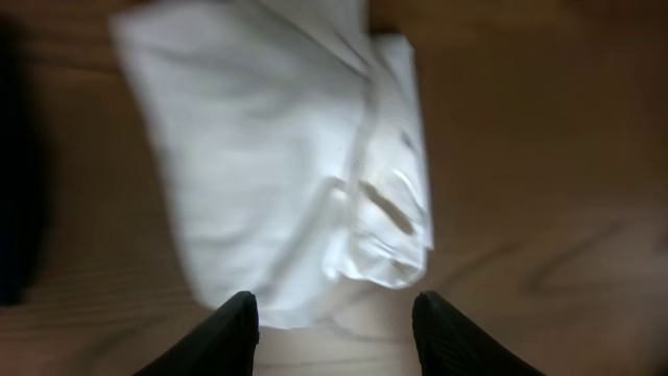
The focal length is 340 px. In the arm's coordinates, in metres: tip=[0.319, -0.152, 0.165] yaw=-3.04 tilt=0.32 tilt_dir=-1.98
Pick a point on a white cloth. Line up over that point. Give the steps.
White cloth: at (277, 95)
Going straight down, the gripper lands at: (299, 199)
Offset right in the picture ≈ -0.016 m
Offset up in the picture ≈ 0.073 m
Picture right, in the arm's axes = (cos(yaw), sin(yaw)) = (cos(-3.04), sin(-3.04)) = (-0.995, -0.101)
Picture up, in the arm's axes = (-sin(yaw), cos(yaw)) = (0.101, -0.995)
Move = offset right * picture right + offset up * picture up = -0.016 * (-0.995, -0.101) + 0.073 * (0.101, -0.995) = (0.023, -0.071) m
New position = tip + move = (0.319, -0.152) + (0.023, -0.071) = (0.342, -0.223) m
Length of the move = sqrt(0.023^2 + (-0.071)^2) = 0.075 m
Already lined up (within 0.02 m)? 0.075 >= 0.02, so no
